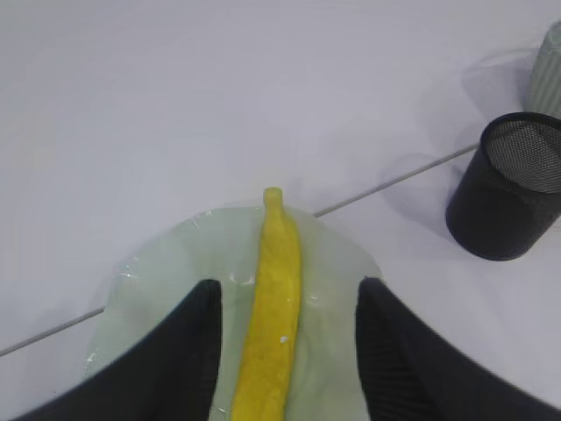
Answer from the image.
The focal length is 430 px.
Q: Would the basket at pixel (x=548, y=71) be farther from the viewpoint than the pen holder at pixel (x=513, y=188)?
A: yes
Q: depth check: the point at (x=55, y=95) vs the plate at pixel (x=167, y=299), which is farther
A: the point at (x=55, y=95)
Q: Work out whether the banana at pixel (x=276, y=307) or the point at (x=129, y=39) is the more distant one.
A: the point at (x=129, y=39)
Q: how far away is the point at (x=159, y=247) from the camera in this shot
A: 343 millimeters
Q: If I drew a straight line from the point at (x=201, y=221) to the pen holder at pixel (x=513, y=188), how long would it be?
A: 234 millimeters
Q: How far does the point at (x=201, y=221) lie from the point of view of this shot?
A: 348 millimeters
